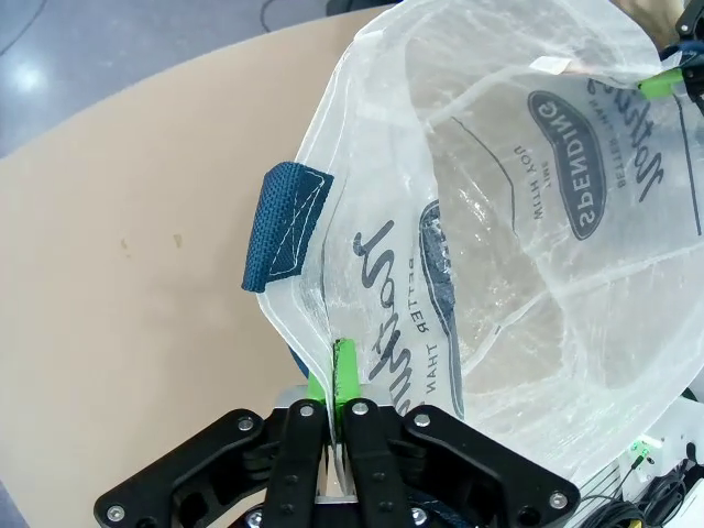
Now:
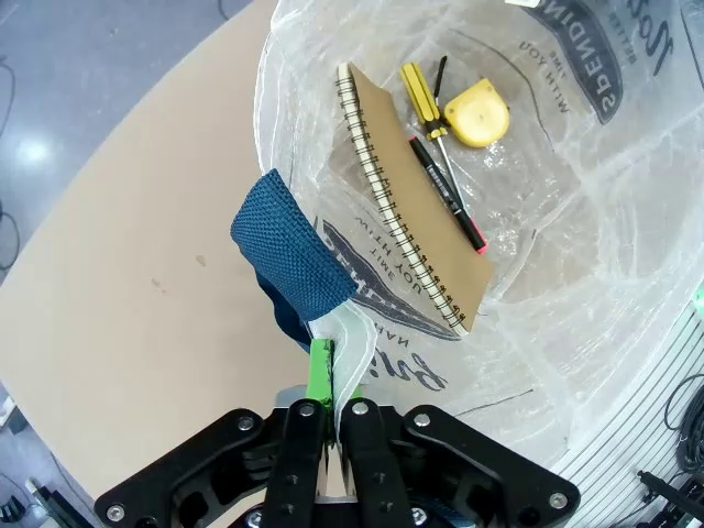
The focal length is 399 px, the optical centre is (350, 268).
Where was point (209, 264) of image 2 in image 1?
[185, 247]
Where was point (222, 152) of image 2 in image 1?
[239, 146]
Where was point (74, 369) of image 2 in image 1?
[8, 298]
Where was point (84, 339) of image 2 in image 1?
[30, 272]
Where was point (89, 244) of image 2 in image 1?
[73, 181]
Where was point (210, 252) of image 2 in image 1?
[191, 236]
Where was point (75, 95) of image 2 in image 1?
[96, 40]
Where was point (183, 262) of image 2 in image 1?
[160, 235]
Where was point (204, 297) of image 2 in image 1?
[168, 277]
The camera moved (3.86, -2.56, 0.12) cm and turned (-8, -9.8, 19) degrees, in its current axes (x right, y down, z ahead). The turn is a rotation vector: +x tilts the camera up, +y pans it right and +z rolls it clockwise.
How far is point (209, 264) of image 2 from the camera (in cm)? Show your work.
Match in image 1: (185, 247)
Lens distortion: too large to triangulate
Depth ~ 38.8 cm
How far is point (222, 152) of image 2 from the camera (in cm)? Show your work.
Match in image 1: (239, 146)
Lens distortion: too large to triangulate
Depth ~ 38.3 cm
